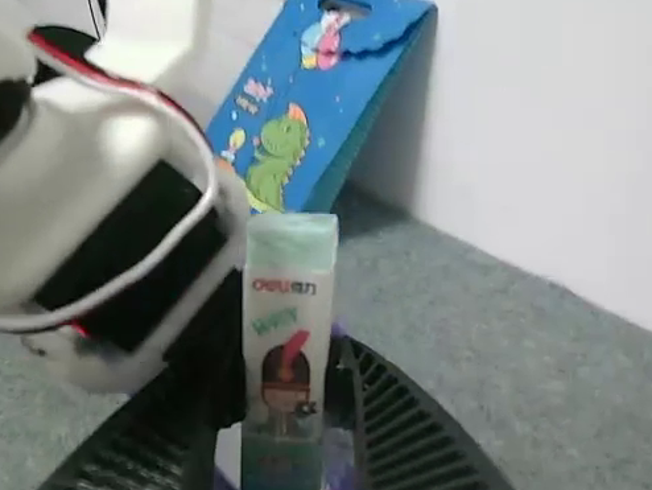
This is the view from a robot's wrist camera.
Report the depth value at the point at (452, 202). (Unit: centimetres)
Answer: Approx. 58.7 centimetres
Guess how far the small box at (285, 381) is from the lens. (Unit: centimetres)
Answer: Approx. 12.0 centimetres
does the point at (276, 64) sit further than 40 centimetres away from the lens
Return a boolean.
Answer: True
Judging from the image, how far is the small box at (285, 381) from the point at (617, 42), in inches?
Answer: Approx. 16.2 inches
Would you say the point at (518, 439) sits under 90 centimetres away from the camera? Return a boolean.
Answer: True
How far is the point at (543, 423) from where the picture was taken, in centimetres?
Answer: Approx. 38.7 centimetres
